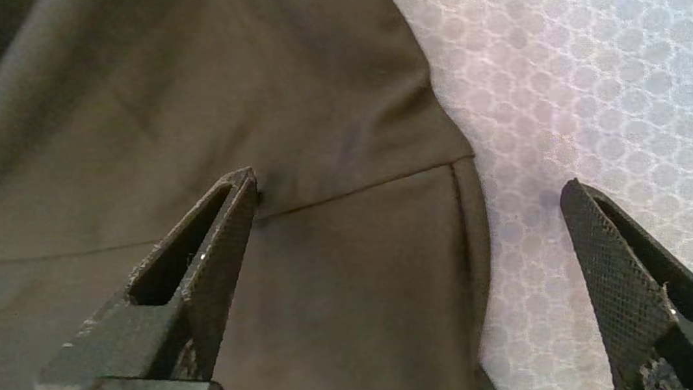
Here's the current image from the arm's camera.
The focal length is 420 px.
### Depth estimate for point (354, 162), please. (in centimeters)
13.0 cm.

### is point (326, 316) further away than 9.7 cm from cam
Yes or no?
Yes.

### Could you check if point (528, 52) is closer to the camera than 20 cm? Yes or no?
Yes.

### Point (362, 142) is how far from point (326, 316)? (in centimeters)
5.7 cm.

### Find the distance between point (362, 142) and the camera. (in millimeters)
129 mm.

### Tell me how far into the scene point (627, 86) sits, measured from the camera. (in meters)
0.119 m.

